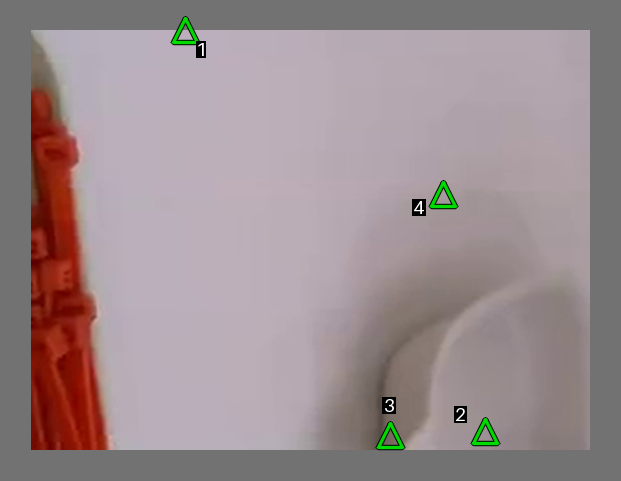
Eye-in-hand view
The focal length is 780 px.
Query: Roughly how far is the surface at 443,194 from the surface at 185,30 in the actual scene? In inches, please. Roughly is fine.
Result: 7 inches
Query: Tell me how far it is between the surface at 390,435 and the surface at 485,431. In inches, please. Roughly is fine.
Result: 5 inches
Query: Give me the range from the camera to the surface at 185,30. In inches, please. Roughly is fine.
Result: 11 inches
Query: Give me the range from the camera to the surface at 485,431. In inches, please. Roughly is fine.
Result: 17 inches
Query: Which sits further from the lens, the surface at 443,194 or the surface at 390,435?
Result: the surface at 443,194
